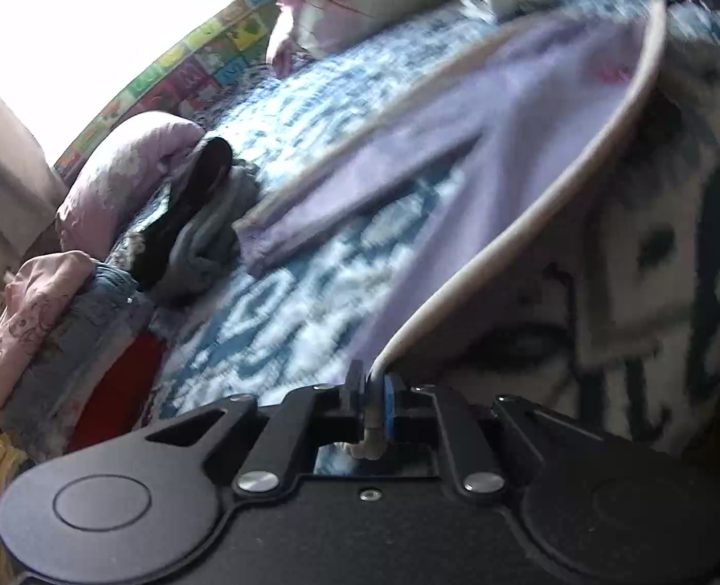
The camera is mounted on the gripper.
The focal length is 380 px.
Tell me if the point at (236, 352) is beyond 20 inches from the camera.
no
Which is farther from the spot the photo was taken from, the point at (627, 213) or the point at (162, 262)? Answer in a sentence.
The point at (162, 262), it's more distant.
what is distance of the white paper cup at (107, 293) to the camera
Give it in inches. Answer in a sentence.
I'd need a view that shows the white paper cup, and this one doesn't.
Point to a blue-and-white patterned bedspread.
(288, 321)
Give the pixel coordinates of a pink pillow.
(124, 178)
